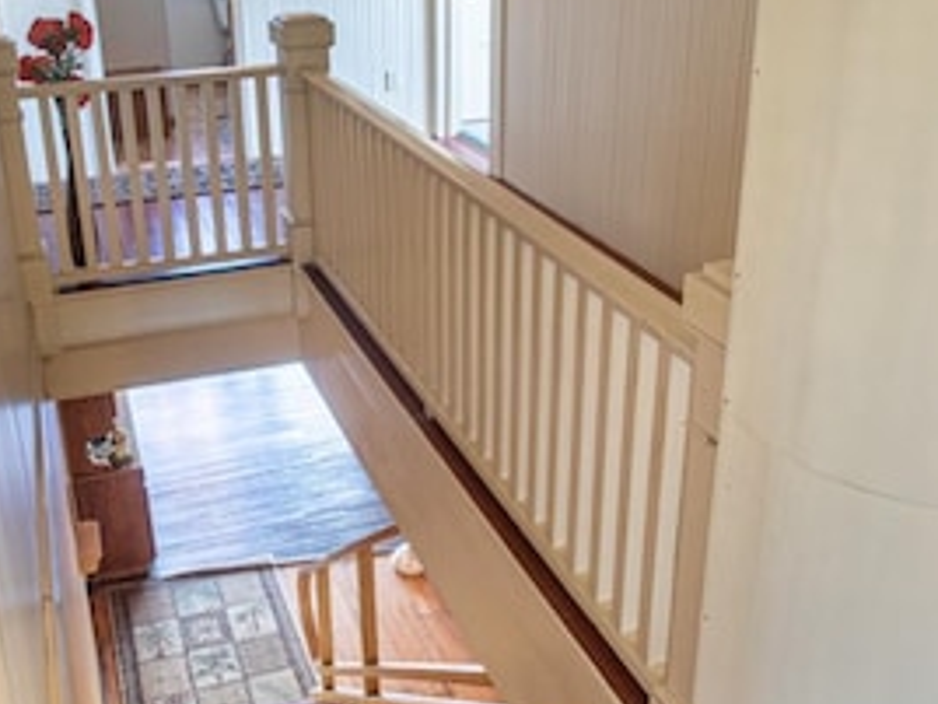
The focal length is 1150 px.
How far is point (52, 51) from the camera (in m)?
3.951
